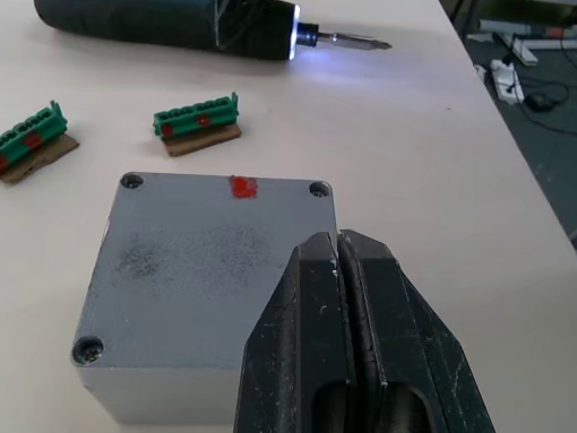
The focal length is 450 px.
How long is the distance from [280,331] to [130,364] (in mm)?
65

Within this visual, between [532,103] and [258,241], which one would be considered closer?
[258,241]

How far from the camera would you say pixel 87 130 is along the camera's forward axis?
24.4 cm

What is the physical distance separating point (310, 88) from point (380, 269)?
0.230 m

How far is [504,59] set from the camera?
157.6cm

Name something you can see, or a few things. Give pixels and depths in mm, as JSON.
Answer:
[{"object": "lid", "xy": [217, 239], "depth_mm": 141}]

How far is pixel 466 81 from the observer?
0.307 meters

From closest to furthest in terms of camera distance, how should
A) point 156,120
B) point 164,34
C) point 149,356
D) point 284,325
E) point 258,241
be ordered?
point 284,325
point 149,356
point 258,241
point 156,120
point 164,34

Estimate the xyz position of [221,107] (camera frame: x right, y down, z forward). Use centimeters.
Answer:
(-3.6, -5.9, 24.0)

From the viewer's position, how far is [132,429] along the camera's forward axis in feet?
0.496

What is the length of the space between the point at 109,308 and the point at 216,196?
0.050 m

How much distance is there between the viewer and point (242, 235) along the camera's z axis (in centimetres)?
14.2

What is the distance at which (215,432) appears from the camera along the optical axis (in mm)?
156

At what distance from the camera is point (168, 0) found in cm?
27.6

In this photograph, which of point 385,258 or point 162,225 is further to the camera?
point 162,225

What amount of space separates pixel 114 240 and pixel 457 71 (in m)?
0.273

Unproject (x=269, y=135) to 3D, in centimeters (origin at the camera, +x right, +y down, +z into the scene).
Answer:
(-1.1, -4.7, 25.5)

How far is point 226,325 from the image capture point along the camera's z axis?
0.122 metres
